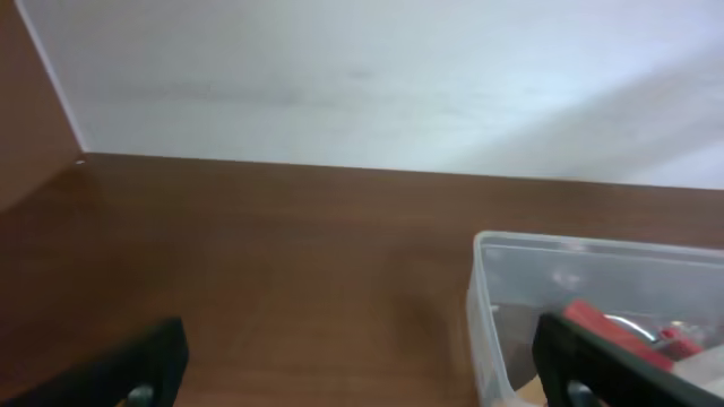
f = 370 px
Please say distance from gripper finger tip until the container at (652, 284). Answer in mm. Roughly is fine. Answer: about 438 mm
